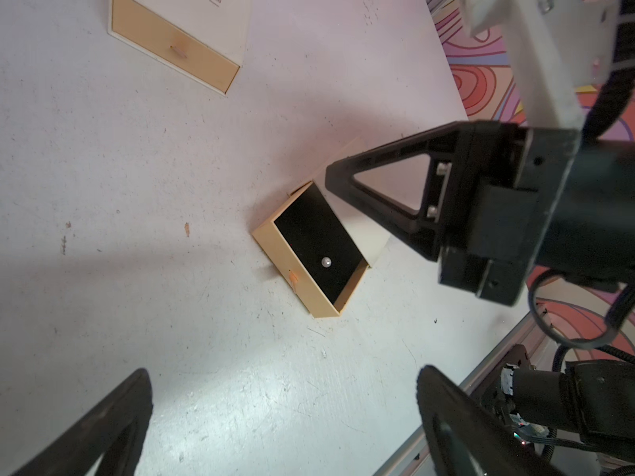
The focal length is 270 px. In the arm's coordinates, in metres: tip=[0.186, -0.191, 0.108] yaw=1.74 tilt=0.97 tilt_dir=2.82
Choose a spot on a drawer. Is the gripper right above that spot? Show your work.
Drawer: pixel (309, 288)
Spot straight below the gripper: (194, 363)
Error right in the image ≈ 0.076 m
Error up in the image ≈ 0.048 m
Image right, in the arm's axes = (cos(yaw), sin(yaw)) = (cos(1.74), sin(1.74)) = (-0.168, 0.986)
Image up, in the arm's axes = (-sin(yaw), cos(yaw)) = (-0.986, -0.168)
Move = error right × image right + error up × image up = 0.076 × (-0.168, 0.986) + 0.048 × (-0.986, -0.168) = (-0.060, 0.067) m
Goal = tip + move = (0.186, -0.191) + (-0.060, 0.067) = (0.126, -0.124) m
Length of the move = √((-0.060)² + 0.067²) = 0.090 m
Lined up (within 0.02 m)? 0.090 ≥ 0.02, so no
